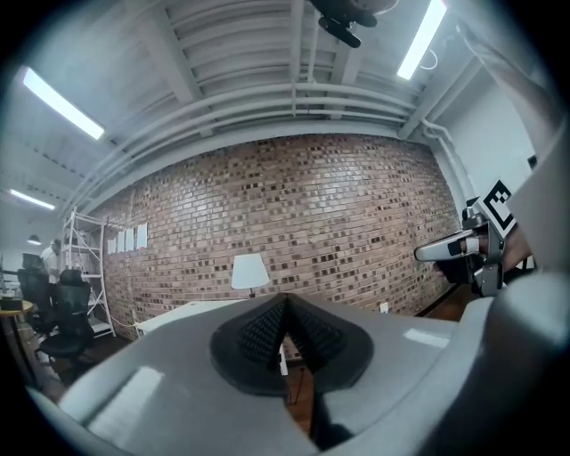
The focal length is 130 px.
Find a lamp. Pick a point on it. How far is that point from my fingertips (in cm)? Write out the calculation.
Where the fingertips would meet: pixel (294, 289), depth ≈ 11.0 cm
Lamp: pixel (248, 274), depth ≈ 64.8 cm
Forward = object depth − fingertip depth = 64.8 − 11.0 = 53.8 cm
Right of the fingertips ≈ -19.6 cm
Down from the fingertips ≈ 18.3 cm
Straight-line distance = √(forward² + right² + down²) = √(53.8² + (-19.6)² + 18.3²) = 60.1 cm
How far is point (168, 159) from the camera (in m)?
1.35
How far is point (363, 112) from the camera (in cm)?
134.3
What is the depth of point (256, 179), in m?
1.27
